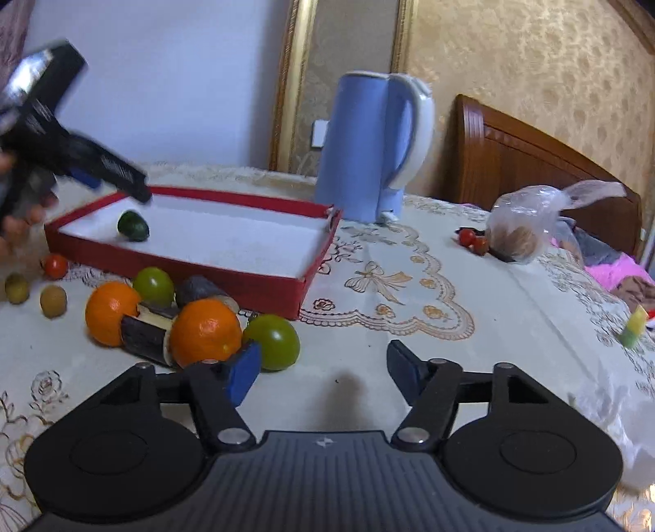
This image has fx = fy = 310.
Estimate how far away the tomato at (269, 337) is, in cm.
18.1
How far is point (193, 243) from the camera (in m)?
0.315
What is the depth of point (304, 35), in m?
0.739
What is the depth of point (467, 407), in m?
0.151
